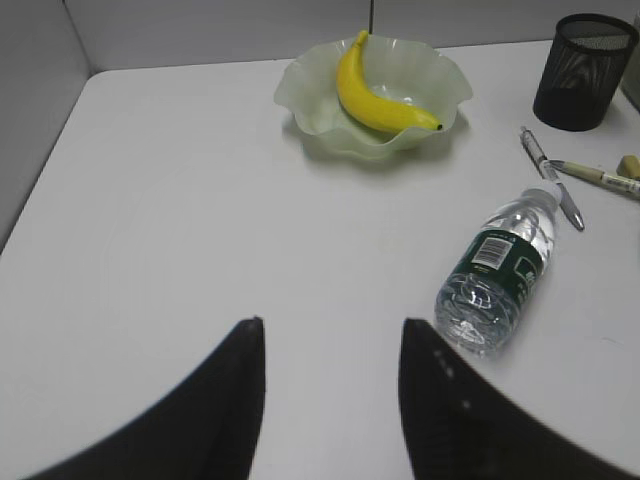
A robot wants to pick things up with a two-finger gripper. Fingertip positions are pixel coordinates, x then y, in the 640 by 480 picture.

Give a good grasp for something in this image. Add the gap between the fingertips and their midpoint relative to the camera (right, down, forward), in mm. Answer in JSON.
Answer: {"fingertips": [[469, 226], [561, 266]], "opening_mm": 78, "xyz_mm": [162, 20, 415]}

